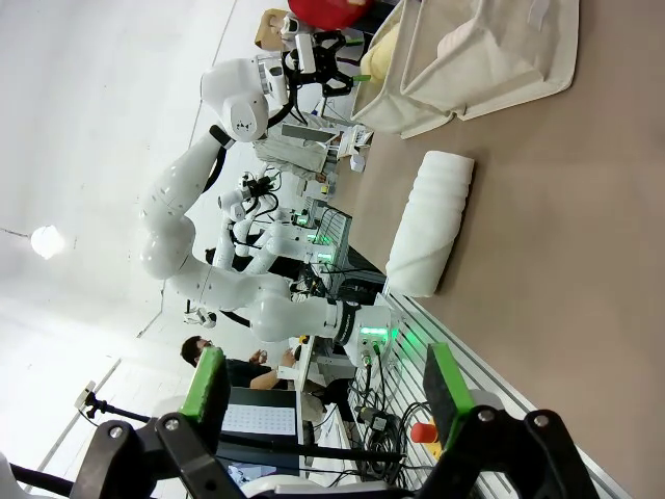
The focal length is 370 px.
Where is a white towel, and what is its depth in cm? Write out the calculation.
Location: (431, 224)
Edges: (406, 295), (453, 154)
Size in the image = √((453 − 406)² + (295 − 154)²) = 149 px
Actual size ≈ 21.3 cm
Distance = focal length × actual size ÷ size in the image = 370 × 21.3 ÷ 149 = 52.9 cm
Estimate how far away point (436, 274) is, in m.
0.531
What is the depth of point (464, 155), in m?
0.557
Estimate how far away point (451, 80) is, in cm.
43.1
